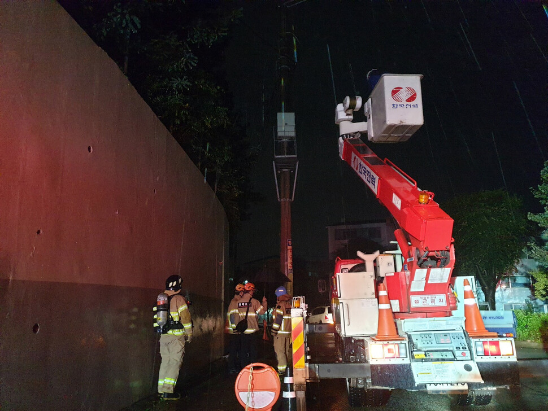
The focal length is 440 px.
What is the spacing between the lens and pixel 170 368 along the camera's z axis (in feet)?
21.1

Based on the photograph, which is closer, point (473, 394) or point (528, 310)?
point (473, 394)

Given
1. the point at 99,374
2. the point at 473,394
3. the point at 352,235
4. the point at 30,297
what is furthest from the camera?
the point at 352,235

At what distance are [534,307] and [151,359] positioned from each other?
30.3m

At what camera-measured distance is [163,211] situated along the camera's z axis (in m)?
7.64

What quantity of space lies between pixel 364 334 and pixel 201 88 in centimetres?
641

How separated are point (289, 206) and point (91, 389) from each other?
14197 millimetres

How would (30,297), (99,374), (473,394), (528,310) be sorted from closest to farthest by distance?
(30,297)
(99,374)
(473,394)
(528,310)

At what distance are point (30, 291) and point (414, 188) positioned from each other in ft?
16.5

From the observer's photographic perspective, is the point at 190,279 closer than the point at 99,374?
No

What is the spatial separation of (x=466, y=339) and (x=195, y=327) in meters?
5.28

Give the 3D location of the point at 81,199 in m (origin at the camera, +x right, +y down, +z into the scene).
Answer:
(-2.11, -0.06, 4.79)

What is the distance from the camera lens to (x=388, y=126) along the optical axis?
6.80 m

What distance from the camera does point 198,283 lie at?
9.88m

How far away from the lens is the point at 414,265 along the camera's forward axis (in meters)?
5.92

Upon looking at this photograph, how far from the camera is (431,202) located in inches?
238

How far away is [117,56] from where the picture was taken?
25.9 ft

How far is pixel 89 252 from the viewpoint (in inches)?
193

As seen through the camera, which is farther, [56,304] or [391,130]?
[391,130]

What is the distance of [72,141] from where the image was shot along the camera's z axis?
4.64 meters

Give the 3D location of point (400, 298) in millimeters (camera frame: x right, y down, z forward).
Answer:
(1817, 1340, 6273)

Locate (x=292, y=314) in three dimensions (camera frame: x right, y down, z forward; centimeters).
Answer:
(25, 149, 598)

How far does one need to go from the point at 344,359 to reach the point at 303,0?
13.9 metres
